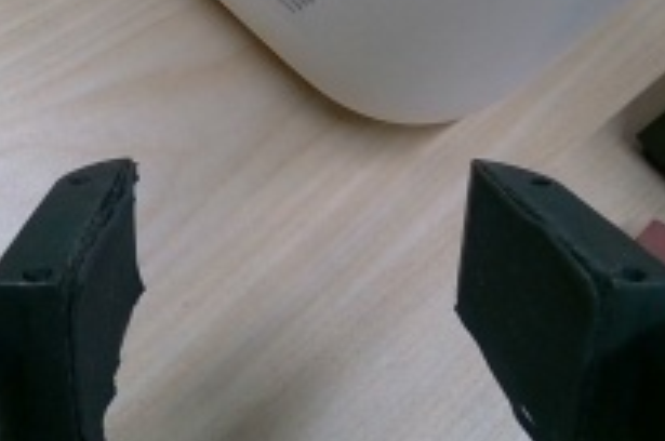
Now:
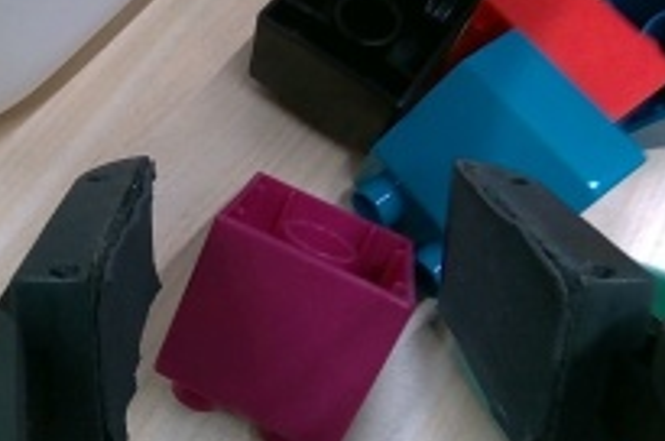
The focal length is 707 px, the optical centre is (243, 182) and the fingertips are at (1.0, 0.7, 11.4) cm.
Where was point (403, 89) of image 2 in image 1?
out of view
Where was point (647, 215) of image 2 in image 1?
out of view
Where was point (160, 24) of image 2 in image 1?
[554, 75]
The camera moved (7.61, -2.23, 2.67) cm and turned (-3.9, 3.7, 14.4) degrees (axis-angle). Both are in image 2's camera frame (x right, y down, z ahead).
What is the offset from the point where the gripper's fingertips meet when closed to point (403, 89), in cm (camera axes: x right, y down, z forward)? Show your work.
In image 1: out of view, so can't triangulate
Estimated depth ≈ 13.2 cm
Right of the camera = (x - centre x) × depth / focal length = (403 - 243) × 13.2 / 707 = 3.0 cm
Down from the camera = (y - centre y) × depth / focal length = (89 - 182) × 13.2 / 707 = -1.7 cm
Offset = (right, down, depth) - fingertips = (3.0, -1.7, 13.2) - (1.0, 0.7, 11.4) = (2.0, -2.4, 1.8) cm
Between the fingers? no
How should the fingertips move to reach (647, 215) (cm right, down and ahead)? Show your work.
In image 1: out of view, so can't triangulate
Estimated depth ≈ 14.6 cm
Right of the camera = (x - centre x) × depth / focal length = (647 - 243) × 14.6 / 707 = 8.3 cm
Down from the camera = (y - centre y) × depth / focal length = (215 - 182) × 14.6 / 707 = 0.7 cm
Offset = (right, down, depth) - fingertips = (8.3, 0.7, 14.6) - (1.0, 0.7, 11.4) = (7.3, 0.0, 3.2) cm
Between the fingers? no
